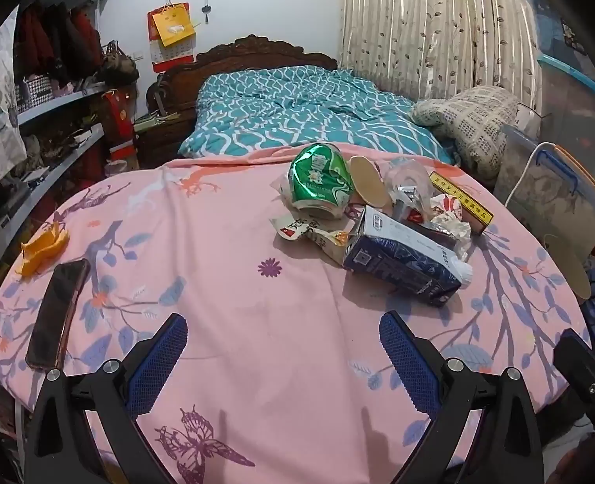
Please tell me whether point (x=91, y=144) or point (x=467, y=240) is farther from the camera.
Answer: point (x=91, y=144)
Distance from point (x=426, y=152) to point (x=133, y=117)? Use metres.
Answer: 2.16
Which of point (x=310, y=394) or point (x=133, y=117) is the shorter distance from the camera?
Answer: point (x=310, y=394)
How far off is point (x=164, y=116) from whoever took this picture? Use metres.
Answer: 1.56
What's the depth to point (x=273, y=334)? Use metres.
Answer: 0.20
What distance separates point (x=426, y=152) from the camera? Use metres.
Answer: 0.67
